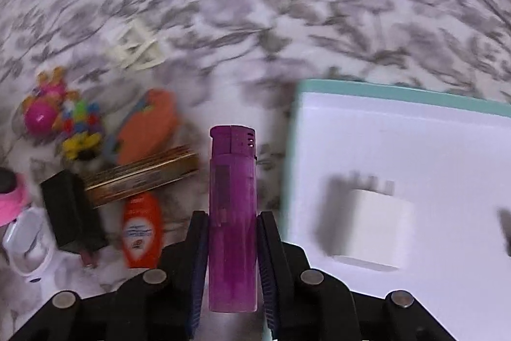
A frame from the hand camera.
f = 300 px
How far does the purple lighter lie from the point of view of this shot in cm? A rough figure will do. Don't use digits.

Twelve centimetres.

With the gripper opened to 0.8 centimetres, will the purple lighter fit between the fingers? True or false?

False.

How far away from the viewer does the white charger block sit in cm? A rough figure will do. Don't use digits.

Fifteen centimetres.

How far does the camera sit from the tray in cm? A rough figure will do. Don't use digits.

Eighteen centimetres.

